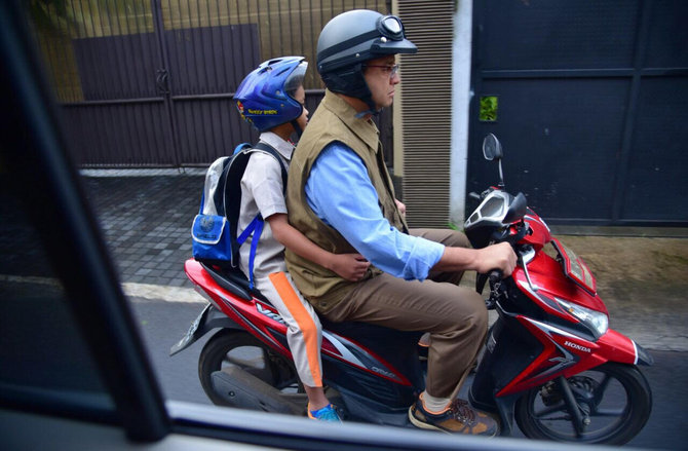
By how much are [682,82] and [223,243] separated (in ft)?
15.4

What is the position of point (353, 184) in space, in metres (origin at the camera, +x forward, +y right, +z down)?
(1.96, 0.04, -0.16)

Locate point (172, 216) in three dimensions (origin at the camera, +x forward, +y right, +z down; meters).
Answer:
(6.29, -2.11, -0.11)

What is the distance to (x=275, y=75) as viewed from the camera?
2.43m

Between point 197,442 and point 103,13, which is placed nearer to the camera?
point 197,442

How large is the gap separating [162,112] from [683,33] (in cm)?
665

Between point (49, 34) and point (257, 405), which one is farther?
point (257, 405)

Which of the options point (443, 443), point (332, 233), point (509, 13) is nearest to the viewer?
point (443, 443)

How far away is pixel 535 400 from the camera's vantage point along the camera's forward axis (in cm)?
265

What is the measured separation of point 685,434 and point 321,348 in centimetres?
189

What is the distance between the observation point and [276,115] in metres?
2.45

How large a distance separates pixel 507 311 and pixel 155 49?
695 cm

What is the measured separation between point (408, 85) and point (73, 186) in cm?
418

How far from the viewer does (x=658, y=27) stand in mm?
4703

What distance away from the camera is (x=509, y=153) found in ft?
17.1

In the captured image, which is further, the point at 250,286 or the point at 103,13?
the point at 103,13

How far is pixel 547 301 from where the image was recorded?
2197 mm

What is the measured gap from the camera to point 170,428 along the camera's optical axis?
42.4 inches

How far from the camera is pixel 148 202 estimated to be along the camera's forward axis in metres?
6.81

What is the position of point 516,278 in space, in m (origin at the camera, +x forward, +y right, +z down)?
(2.23, 0.75, 0.23)

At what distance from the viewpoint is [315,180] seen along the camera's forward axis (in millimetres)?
2029

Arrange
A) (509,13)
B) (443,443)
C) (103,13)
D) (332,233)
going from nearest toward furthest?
(443,443) → (332,233) → (509,13) → (103,13)

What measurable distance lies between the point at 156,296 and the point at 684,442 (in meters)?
3.79
